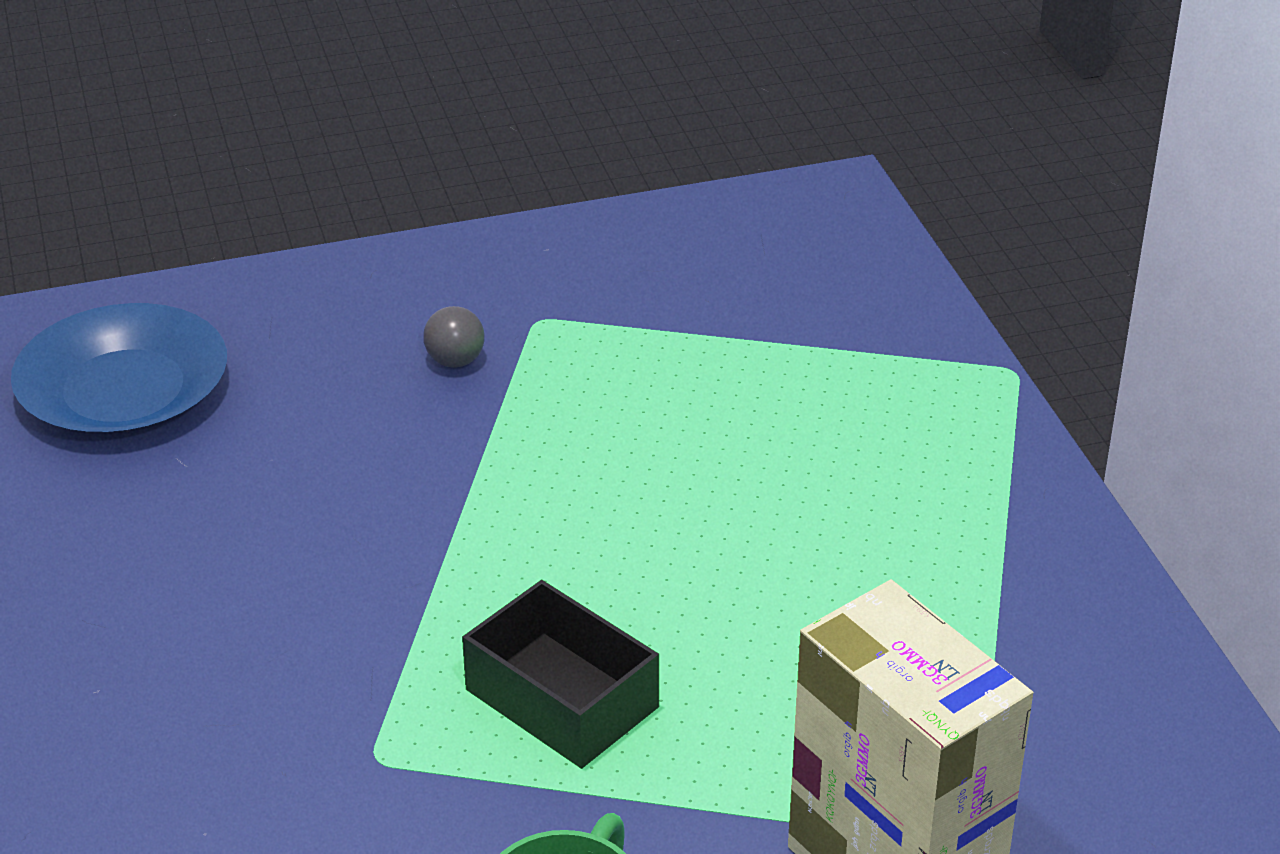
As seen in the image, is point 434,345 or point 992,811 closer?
point 992,811

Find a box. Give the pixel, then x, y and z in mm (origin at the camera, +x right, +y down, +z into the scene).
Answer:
(902, 735), at (128, 151, 1122)

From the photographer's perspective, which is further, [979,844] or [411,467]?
[411,467]

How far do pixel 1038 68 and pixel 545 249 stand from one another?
1.670m

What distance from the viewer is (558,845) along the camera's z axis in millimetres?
1181

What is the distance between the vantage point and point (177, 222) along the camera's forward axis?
9.598 ft

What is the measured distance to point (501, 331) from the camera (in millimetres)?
1643

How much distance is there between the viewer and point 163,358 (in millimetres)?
1612

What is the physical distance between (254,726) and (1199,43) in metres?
0.955

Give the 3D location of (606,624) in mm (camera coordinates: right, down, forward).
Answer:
(-20, 116, 1342)

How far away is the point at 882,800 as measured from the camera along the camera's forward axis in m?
1.162

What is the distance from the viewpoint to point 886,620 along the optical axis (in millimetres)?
1166

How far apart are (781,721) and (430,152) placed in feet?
6.013

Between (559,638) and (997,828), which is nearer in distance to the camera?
(997,828)

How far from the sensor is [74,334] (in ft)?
5.302

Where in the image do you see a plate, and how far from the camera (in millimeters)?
(119, 367), 1604 millimeters

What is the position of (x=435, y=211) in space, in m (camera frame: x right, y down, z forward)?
(-0.263, -0.277, 2.944)

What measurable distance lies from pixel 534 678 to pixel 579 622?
43mm

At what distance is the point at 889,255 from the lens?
1717mm
